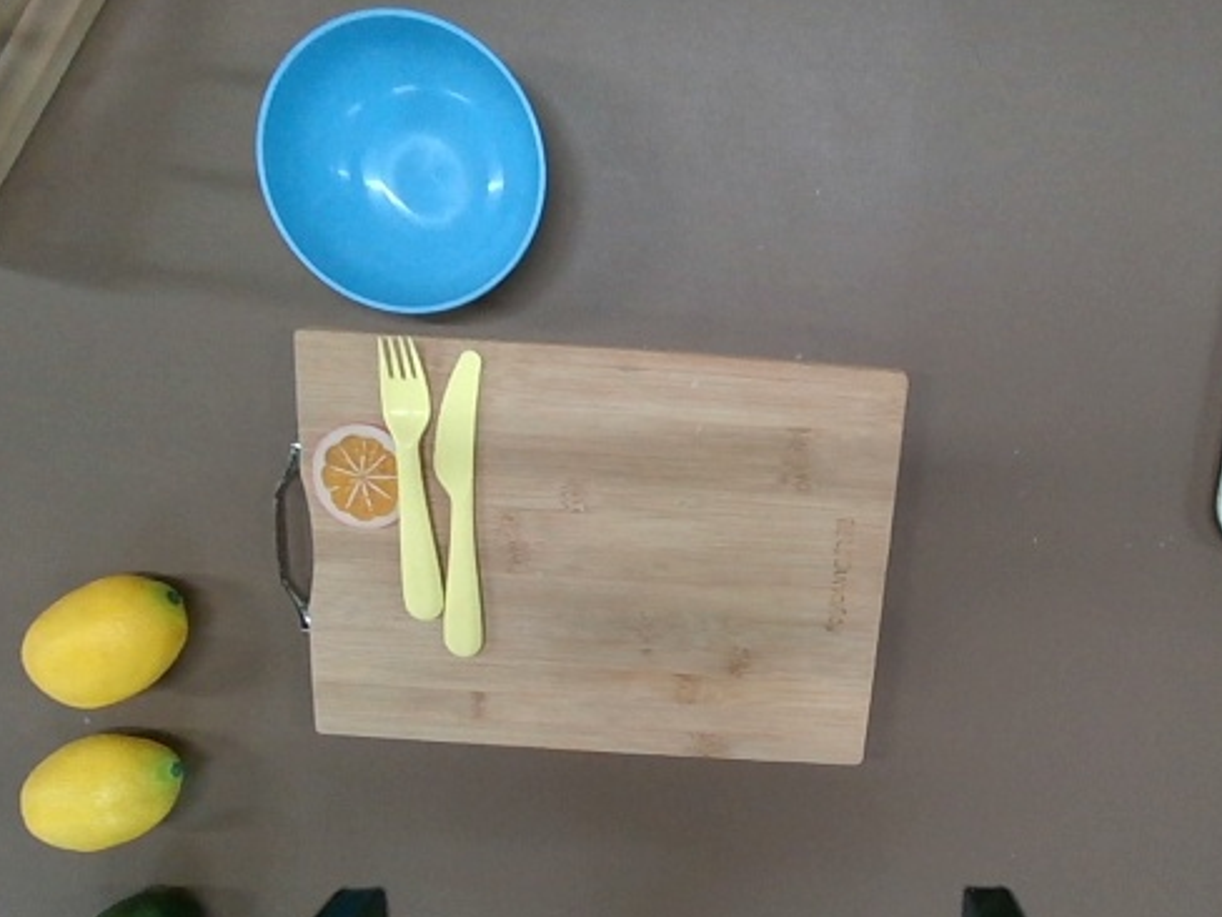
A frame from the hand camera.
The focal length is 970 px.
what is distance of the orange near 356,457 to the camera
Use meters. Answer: 0.525 metres
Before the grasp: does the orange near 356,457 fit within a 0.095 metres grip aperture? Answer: Yes
